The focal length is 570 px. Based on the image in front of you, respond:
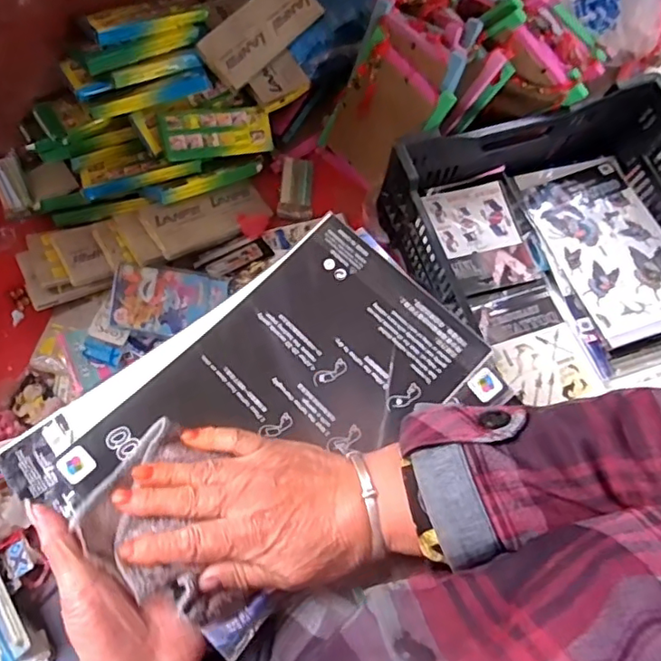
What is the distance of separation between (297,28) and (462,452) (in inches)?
31.63

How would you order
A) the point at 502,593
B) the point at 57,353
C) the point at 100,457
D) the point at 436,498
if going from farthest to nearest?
the point at 57,353
the point at 100,457
the point at 436,498
the point at 502,593

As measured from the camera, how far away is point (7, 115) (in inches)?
33.40

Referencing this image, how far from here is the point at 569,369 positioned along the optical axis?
82.1 centimetres

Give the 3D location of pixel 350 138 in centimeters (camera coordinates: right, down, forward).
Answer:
(3.0, -31.2, 92.5)

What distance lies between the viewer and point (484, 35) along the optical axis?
800mm

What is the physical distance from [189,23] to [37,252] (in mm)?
415

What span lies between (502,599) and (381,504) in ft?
0.26

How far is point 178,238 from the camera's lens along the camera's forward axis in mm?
815

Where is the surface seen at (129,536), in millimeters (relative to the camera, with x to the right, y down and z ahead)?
(-123, 125, 335)

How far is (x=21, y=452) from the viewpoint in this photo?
1.204ft

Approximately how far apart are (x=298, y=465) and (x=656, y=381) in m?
0.68

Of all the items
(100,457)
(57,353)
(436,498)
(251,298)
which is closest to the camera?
(436,498)

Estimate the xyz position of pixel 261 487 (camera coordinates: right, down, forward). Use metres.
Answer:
(-0.043, 0.094, 0.339)

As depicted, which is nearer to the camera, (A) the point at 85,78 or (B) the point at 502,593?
(B) the point at 502,593

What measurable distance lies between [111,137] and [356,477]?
2.456 feet

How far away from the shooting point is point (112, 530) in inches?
13.21

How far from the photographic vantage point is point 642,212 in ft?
3.02

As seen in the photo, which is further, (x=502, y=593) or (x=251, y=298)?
(x=251, y=298)

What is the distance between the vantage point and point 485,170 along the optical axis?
0.93 metres

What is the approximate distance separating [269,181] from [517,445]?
29.14 inches

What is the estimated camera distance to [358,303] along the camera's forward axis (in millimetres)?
430

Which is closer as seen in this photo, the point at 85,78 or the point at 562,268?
the point at 85,78
